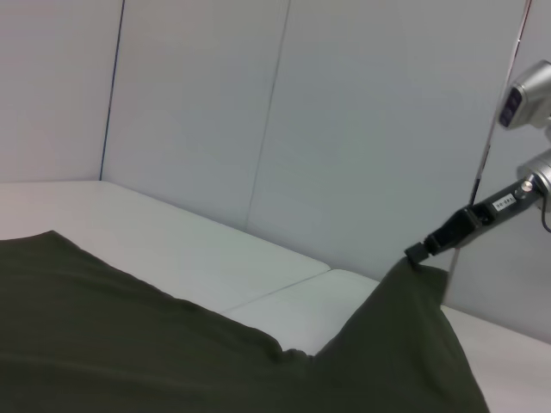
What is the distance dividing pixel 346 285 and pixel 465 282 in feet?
0.558

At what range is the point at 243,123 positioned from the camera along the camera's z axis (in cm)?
93.9

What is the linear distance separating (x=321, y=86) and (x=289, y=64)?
0.072m

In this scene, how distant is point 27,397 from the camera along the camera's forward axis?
1.253 feet

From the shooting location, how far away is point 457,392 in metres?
0.476

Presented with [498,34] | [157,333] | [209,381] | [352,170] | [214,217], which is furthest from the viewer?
[214,217]

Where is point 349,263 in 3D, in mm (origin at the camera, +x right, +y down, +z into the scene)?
(129, 88, 852)

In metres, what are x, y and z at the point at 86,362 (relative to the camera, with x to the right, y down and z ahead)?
(-0.152, 0.127, 0.438)

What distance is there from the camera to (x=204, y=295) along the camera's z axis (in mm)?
626

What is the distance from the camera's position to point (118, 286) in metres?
0.595

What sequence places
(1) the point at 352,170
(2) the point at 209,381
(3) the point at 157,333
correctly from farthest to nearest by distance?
(1) the point at 352,170 → (3) the point at 157,333 → (2) the point at 209,381

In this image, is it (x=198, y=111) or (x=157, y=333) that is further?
(x=198, y=111)

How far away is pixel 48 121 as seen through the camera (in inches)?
38.31

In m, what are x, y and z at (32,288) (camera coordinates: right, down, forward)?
(-0.246, 0.082, 0.550)

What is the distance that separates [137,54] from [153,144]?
182 mm

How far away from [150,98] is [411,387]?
2.529 ft

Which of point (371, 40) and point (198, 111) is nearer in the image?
point (371, 40)

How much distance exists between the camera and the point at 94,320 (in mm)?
511

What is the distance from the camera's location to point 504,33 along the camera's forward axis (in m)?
0.719

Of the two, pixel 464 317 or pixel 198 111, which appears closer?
pixel 464 317

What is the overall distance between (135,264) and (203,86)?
1.397 feet

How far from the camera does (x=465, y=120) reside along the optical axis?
0.750 meters

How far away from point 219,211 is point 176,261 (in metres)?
0.274
